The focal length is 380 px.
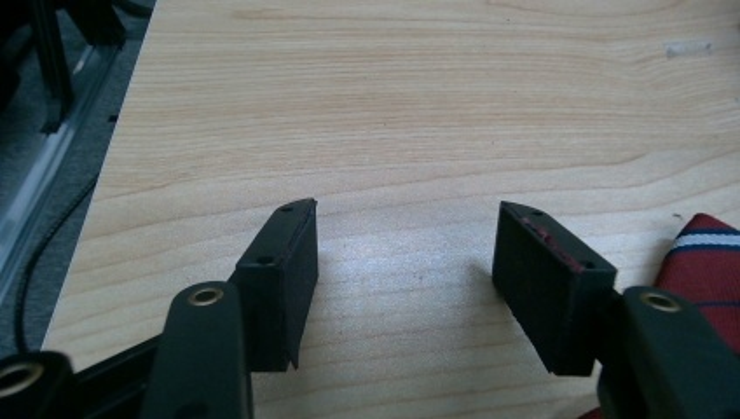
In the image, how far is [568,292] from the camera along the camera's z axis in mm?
68

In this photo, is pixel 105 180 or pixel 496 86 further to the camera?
pixel 496 86

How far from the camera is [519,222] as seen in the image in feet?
0.276

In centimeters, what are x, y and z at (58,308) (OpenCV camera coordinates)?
(-8.6, 2.7, 10.3)

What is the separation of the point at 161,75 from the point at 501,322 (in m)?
0.153

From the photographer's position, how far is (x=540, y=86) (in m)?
0.151

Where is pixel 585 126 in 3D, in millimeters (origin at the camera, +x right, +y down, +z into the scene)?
(80, -31, 141)

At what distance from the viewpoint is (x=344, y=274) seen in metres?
0.110

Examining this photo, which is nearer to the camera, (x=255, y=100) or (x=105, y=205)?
(x=105, y=205)

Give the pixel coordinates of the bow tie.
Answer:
(709, 262)

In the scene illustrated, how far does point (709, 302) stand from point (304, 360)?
10.3cm

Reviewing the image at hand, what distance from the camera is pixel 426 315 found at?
10.4 cm

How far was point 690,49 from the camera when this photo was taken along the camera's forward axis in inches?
6.49

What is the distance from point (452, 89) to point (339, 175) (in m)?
0.060

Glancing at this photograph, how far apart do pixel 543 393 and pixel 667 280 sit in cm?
4.8

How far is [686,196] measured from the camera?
126mm

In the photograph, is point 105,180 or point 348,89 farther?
point 348,89

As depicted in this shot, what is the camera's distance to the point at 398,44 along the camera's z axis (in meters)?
0.162
